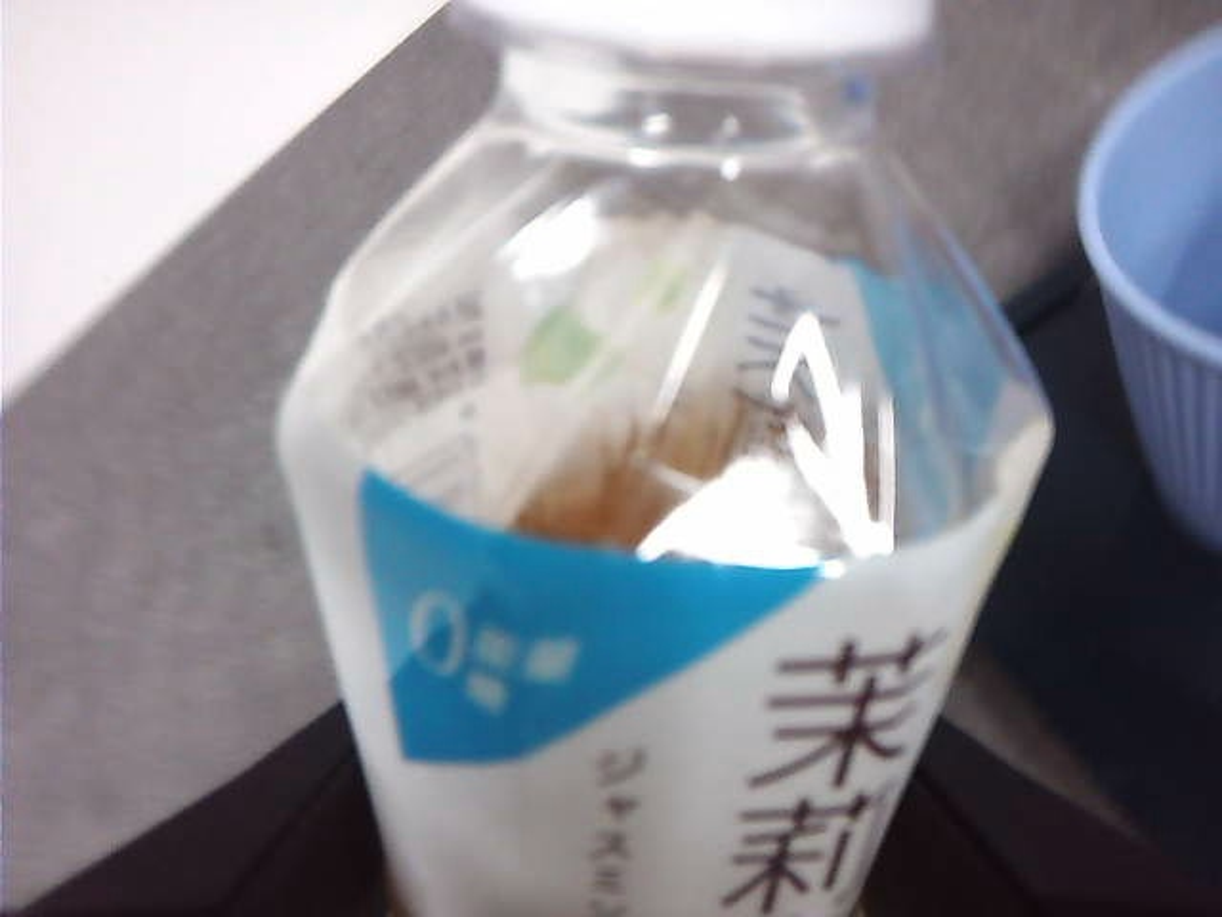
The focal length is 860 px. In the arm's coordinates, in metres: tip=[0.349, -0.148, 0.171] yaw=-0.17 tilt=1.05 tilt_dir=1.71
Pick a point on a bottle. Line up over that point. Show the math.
Bottle: pixel (671, 574)
Going straight down, the gripper lands at: (632, 669)
Offset right in the picture: about 0.035 m
Offset up in the picture: about -0.022 m (as if seen from straight overhead; perspective puts the point's pixel above the landing spot)
Picture right, in the arm's axes = (cos(yaw), sin(yaw)) = (cos(-0.17), sin(-0.17)) = (0.986, -0.169)
Picture up, in the arm's axes = (-sin(yaw), cos(yaw)) = (0.169, 0.986)
Move = offset right * picture right + offset up * picture up = 0.035 * (0.986, -0.169) + (-0.022) * (0.169, 0.986) = (0.031, -0.028) m
New position = tip + move = (0.349, -0.148) + (0.031, -0.028) = (0.380, -0.176) m
Length of the move = sqrt(0.031^2 + (-0.028)^2) = 0.042 m
Lined up already (within 0.02 m)? 0.042 >= 0.02, so no
